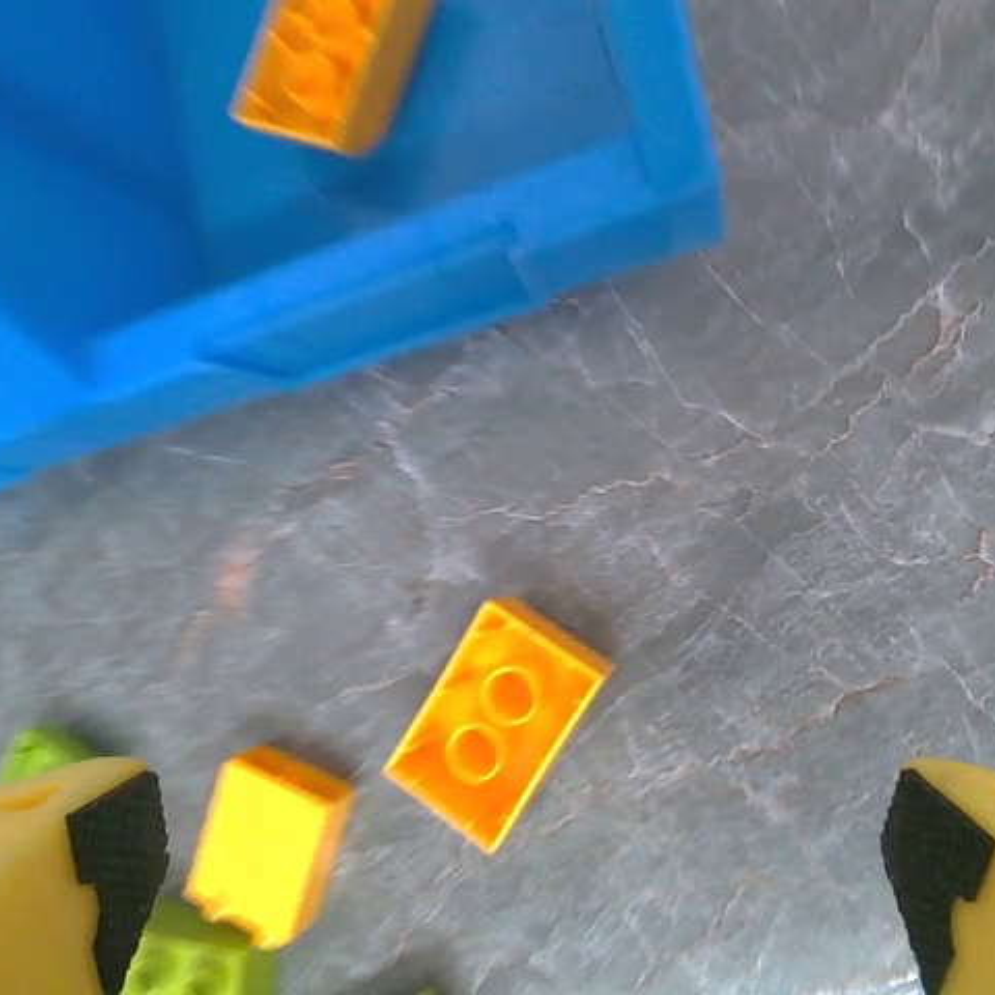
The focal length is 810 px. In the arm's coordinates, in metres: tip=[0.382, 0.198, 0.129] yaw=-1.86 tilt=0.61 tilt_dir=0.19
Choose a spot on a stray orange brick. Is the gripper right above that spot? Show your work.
Stray orange brick: pixel (496, 722)
Where the gripper would land: (660, 669)
Offset right in the image ≈ -0.035 m
Offset up in the image ≈ -0.011 m
Image right, in the arm's axes = (cos(yaw), sin(yaw)) = (cos(-1.86), sin(-1.86)) = (-0.285, -0.958)
Image up, in the arm's axes = (-sin(yaw), cos(yaw)) = (0.958, -0.285)
Move = offset right × image right + offset up × image up = -0.035 × (-0.285, -0.958) + (-0.011) × (0.958, -0.285) = (-0.001, 0.037) m
Goal = tip + move = (0.382, 0.198) + (-0.001, 0.037) = (0.381, 0.235) m
Length of the move = √((-0.001)² + 0.037²) = 0.037 m
Lined up (within 0.02 m)? 0.037 ≥ 0.02, so no
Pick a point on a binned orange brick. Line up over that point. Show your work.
Binned orange brick: pixel (330, 63)
Where the gripper would land: (660, 669)
Offset right in the image ≈ -0.078 m
Offset up in the image ≈ 0.154 m
Image right, in the arm's axes = (cos(yaw), sin(yaw)) = (cos(-1.86), sin(-1.86)) = (-0.285, -0.958)
Image up, in the arm's axes = (-sin(yaw), cos(yaw)) = (0.958, -0.285)
Move = offset right × image right + offset up × image up = -0.078 × (-0.285, -0.958) + 0.154 × (0.958, -0.285) = (0.170, 0.031) m
Goal = tip + move = (0.382, 0.198) + (0.170, 0.031) = (0.552, 0.229) m
Length of the move = √(0.170² + 0.031²) = 0.173 m
Lined up before the move (within 0.02 m)? 0.173 ≥ 0.02, so no
